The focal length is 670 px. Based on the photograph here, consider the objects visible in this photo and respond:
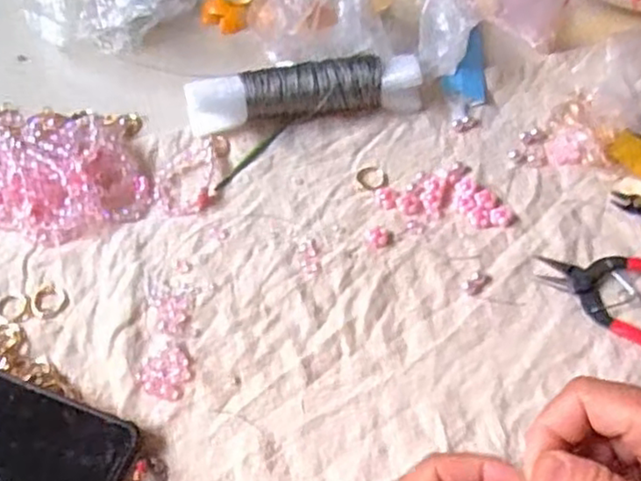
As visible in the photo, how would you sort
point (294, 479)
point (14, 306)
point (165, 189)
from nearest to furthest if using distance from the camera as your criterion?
1. point (294, 479)
2. point (14, 306)
3. point (165, 189)

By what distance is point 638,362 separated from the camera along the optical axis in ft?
1.312

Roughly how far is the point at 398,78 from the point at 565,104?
0.129 meters

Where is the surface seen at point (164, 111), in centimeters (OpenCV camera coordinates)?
(-13.0, -10.8, 55.9)

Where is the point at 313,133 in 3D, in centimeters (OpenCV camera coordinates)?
(-0.5, -8.3, 52.3)

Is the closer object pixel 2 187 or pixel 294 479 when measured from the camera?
pixel 294 479

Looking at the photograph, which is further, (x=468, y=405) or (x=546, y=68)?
(x=546, y=68)

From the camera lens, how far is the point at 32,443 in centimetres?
39.0

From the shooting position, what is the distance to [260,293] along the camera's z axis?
0.452 meters

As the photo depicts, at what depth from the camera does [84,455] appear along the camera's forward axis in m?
0.384

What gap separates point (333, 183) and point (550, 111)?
178mm

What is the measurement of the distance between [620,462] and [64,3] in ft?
1.624

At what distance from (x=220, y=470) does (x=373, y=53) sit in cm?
33.5

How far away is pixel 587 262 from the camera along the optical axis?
445 mm

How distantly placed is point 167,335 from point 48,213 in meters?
0.135

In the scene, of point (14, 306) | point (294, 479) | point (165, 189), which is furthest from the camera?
point (165, 189)

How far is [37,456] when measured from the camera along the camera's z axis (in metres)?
0.386

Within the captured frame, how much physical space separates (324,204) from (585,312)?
190 mm

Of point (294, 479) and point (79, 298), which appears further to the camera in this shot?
point (79, 298)

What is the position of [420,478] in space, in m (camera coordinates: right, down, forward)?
(0.045, 0.107, 0.302)

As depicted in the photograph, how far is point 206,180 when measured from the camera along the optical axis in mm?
496

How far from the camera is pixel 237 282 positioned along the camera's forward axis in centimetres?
45.8

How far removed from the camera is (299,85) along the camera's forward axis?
19.81 inches
